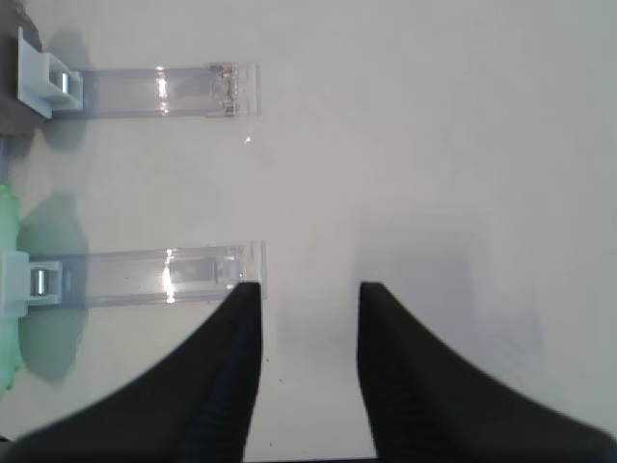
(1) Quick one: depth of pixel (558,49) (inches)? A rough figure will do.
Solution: around 13 in
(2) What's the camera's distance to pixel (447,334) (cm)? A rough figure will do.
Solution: around 31 cm
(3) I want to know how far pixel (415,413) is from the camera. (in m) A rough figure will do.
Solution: around 0.07 m
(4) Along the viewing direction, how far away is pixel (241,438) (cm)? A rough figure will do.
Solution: around 10 cm
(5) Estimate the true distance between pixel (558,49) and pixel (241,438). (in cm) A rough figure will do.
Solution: around 35 cm
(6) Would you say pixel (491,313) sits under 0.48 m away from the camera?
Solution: yes
